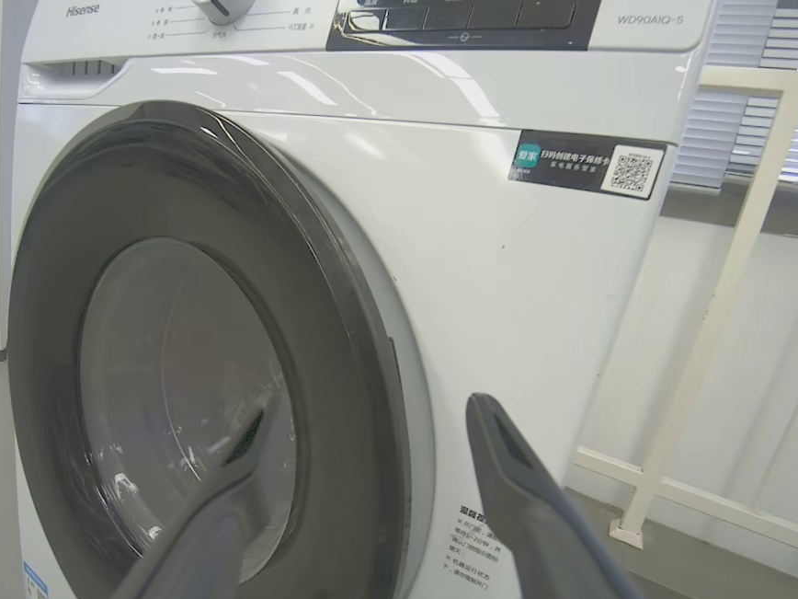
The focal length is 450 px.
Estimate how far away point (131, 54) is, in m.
0.36
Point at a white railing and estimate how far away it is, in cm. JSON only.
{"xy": [794, 86], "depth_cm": 71.3}
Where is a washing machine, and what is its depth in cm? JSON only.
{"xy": [341, 185], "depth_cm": 27.3}
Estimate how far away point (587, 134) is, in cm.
21.4
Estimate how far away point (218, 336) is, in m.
0.38
